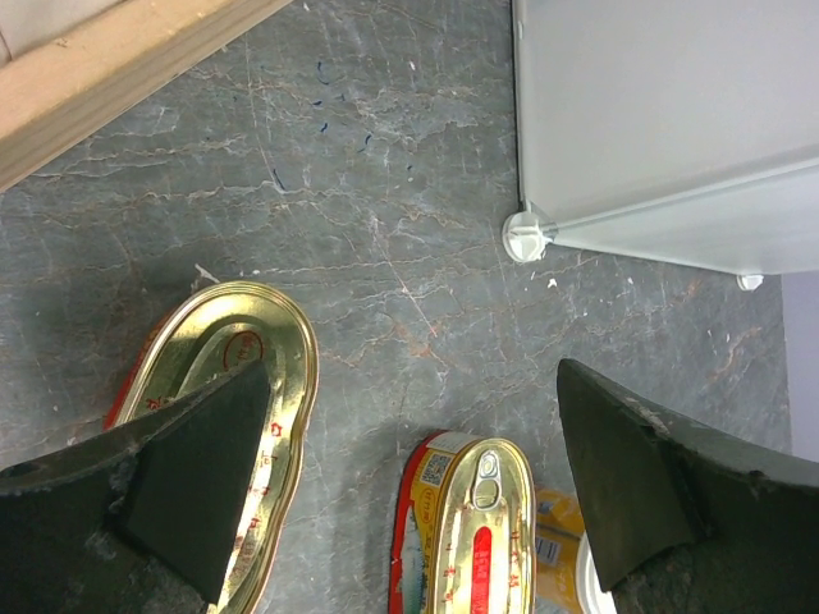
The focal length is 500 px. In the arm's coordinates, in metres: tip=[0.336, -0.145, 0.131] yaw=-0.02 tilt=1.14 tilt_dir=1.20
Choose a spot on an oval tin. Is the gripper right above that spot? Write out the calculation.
Oval tin: pixel (465, 518)
Going straight down, the gripper lands at: (299, 373)
Offset right in the picture ≈ 0.097 m
Offset up in the picture ≈ -0.076 m
Picture right, in the arm's axes = (cos(yaw), sin(yaw)) = (cos(-0.02), sin(-0.02)) = (1.000, -0.020)
Picture up, in the arm's axes = (-sin(yaw), cos(yaw)) = (0.020, 1.000)
Move = offset right × picture right + offset up × picture up = 0.097 × (1.000, -0.020) + (-0.076) × (0.020, 1.000) = (0.095, -0.078) m
New position = tip + move = (0.336, -0.145) + (0.095, -0.078) = (0.431, -0.223) m
Distance to move = √(0.095² + (-0.078)²) = 0.123 m
Lined up (within 0.02 m)? 0.123 ≥ 0.02, so no
